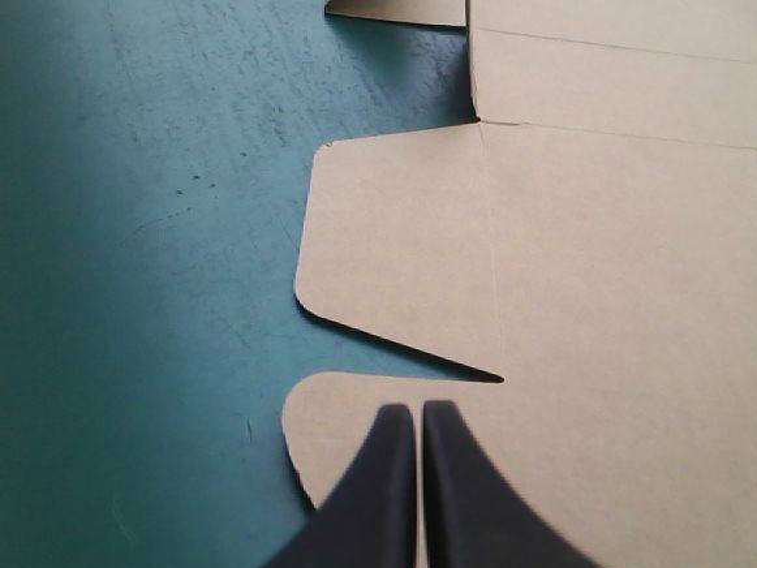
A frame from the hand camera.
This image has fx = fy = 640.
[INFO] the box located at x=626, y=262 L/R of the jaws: right
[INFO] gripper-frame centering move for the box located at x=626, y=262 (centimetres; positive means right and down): [11.5, 4.2]
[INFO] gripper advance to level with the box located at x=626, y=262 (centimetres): 22.6
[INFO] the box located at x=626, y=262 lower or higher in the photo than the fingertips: higher
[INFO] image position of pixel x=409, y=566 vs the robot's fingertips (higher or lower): lower
